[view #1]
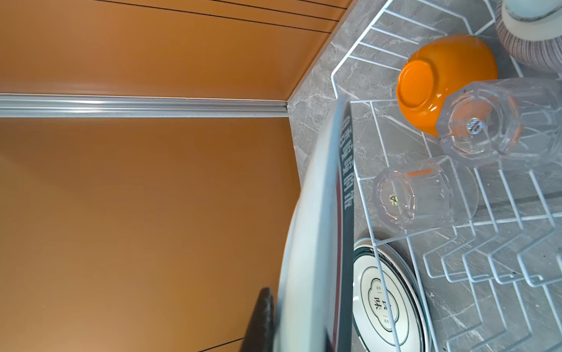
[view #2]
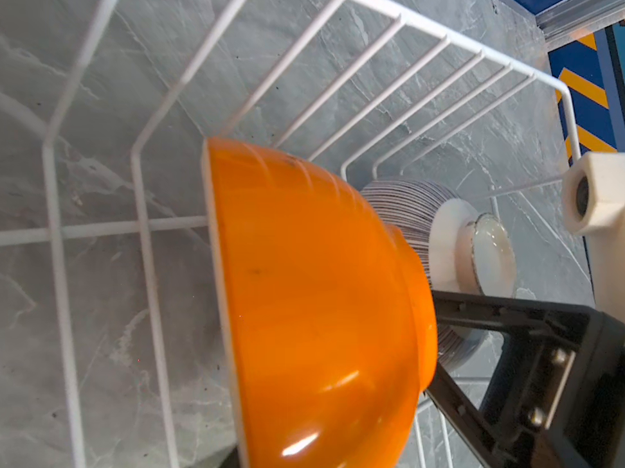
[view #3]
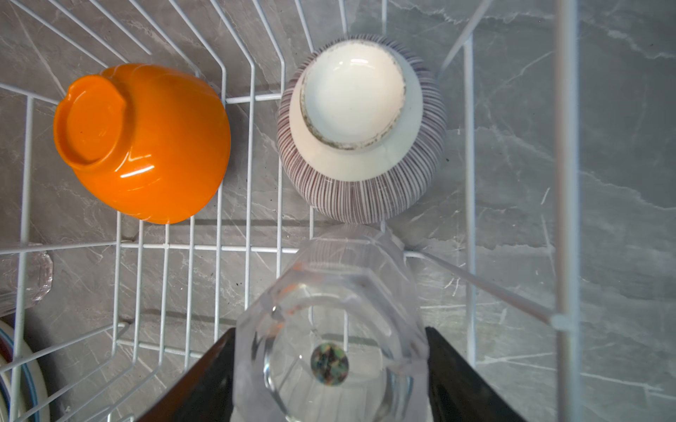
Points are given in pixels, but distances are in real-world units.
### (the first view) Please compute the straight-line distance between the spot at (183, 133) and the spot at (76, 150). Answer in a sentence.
In the real scene, the spot at (183, 133) and the spot at (76, 150) are separated by 0.270 metres, point to point.

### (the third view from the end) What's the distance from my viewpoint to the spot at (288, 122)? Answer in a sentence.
In camera coordinates, the spot at (288, 122) has a depth of 0.937 metres.

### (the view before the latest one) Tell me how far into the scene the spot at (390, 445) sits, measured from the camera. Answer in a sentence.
The distance from the camera to the spot at (390, 445) is 0.104 metres.

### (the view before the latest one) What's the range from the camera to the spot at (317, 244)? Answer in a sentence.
The camera is separated from the spot at (317, 244) by 0.100 metres.

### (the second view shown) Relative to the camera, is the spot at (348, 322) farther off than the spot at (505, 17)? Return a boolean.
False

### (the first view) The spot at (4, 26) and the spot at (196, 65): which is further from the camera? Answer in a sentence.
Comparing how far the spot at (4, 26) and the spot at (196, 65) are from the camera, the farther is the spot at (196, 65).

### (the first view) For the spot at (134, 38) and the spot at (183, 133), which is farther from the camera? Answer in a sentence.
Given the spot at (134, 38) and the spot at (183, 133), the farther one from the lens is the spot at (183, 133).

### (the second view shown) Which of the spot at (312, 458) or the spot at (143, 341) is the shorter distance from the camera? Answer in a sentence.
When the spot at (312, 458) and the spot at (143, 341) are compared by distance to the camera, the closer is the spot at (312, 458).

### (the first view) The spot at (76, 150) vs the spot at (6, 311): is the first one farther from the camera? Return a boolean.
True

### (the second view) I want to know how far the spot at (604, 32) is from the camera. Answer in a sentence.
The distance from the camera to the spot at (604, 32) is 0.532 metres.

